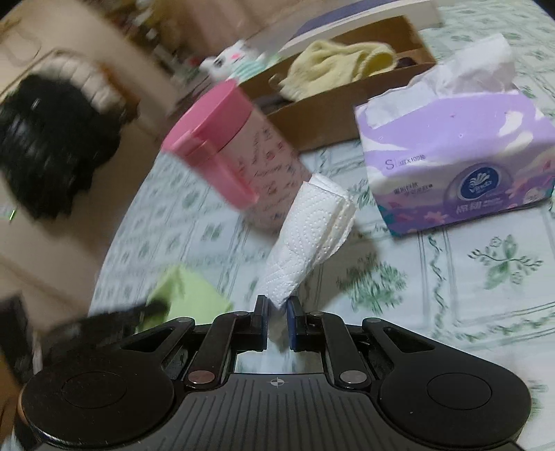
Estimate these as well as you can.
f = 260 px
<question>Nearer to camera: the purple tissue pack at (458, 167), or pixel (446, 221)?</question>
<answer>purple tissue pack at (458, 167)</answer>
<question>Relative to the camera, is pixel (149, 189) farther off than pixel (64, 183)?</question>
<answer>No</answer>
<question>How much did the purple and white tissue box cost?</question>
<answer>Can't tell from the photo</answer>
<question>Who is nearer to the camera, the yellow towel at (333, 66) or pixel (224, 36)?</question>
<answer>yellow towel at (333, 66)</answer>
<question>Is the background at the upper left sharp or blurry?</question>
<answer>Blurry</answer>
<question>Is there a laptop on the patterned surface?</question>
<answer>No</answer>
<question>Is the point at (312, 239) out past 20 cm from the camera?</question>
<answer>No</answer>
